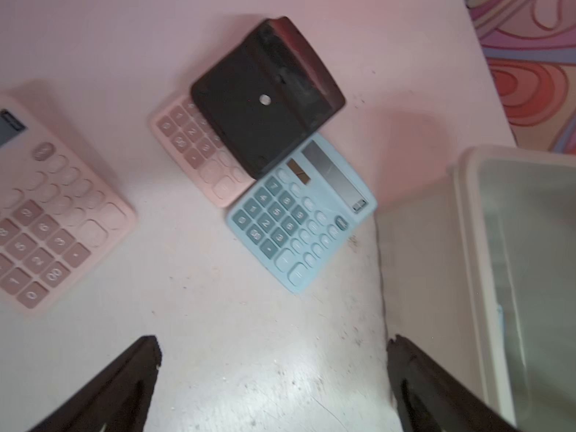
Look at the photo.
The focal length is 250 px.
Under 10 centimetres from the camera, the blue calculator @ 298,217? Write 1 for yes and 0 for no. 0
The blue calculator @ 298,217 is how far from the off-white storage box @ 470,263? 15.7 centimetres.
Point 83,193 to point 301,422, how far? 31.7 centimetres.
